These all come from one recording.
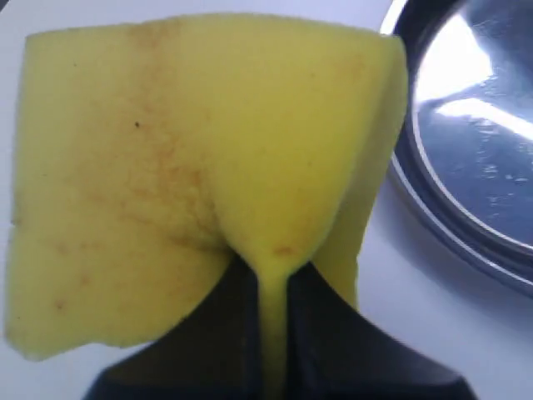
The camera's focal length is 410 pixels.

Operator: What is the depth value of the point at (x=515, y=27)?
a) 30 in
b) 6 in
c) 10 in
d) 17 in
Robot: c) 10 in
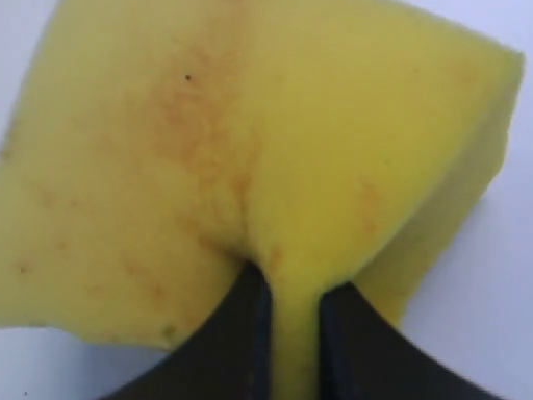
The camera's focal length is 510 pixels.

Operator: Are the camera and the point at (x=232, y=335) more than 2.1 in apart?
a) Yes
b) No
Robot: a) Yes
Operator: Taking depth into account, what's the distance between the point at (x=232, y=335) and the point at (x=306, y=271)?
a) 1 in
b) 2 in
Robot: a) 1 in
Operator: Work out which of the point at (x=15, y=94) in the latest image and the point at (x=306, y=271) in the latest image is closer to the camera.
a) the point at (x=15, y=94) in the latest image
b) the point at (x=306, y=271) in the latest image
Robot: b) the point at (x=306, y=271) in the latest image
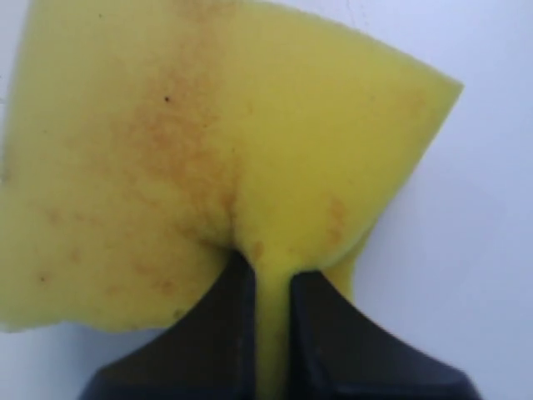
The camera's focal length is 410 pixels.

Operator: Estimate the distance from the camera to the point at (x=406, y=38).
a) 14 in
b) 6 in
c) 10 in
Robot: b) 6 in
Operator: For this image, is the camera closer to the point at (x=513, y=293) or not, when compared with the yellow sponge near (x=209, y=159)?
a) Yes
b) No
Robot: b) No
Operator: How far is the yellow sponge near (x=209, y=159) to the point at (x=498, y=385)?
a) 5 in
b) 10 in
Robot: a) 5 in
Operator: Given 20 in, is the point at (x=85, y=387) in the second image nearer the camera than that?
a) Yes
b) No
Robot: a) Yes
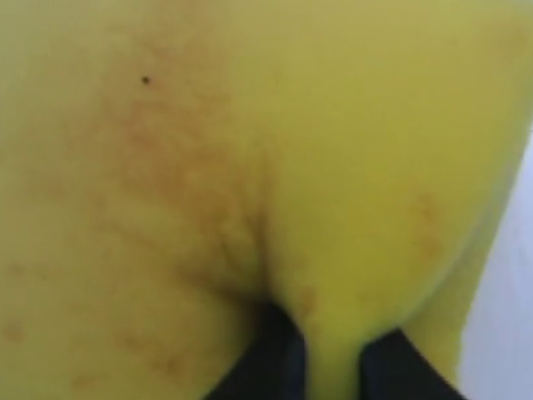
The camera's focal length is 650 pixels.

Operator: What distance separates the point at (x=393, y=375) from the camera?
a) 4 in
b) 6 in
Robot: a) 4 in
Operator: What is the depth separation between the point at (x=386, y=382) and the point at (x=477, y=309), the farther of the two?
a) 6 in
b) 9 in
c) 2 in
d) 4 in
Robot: c) 2 in
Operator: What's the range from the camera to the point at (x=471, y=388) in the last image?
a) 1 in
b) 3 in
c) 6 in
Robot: c) 6 in
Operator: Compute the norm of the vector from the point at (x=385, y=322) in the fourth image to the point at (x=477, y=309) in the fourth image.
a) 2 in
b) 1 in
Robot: a) 2 in
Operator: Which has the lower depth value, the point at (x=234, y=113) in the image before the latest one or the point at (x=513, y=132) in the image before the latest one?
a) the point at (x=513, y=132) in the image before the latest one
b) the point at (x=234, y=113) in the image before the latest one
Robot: b) the point at (x=234, y=113) in the image before the latest one
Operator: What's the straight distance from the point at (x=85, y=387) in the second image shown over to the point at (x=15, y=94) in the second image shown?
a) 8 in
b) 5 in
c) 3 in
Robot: b) 5 in
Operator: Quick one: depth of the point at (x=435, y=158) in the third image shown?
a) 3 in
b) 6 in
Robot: b) 6 in
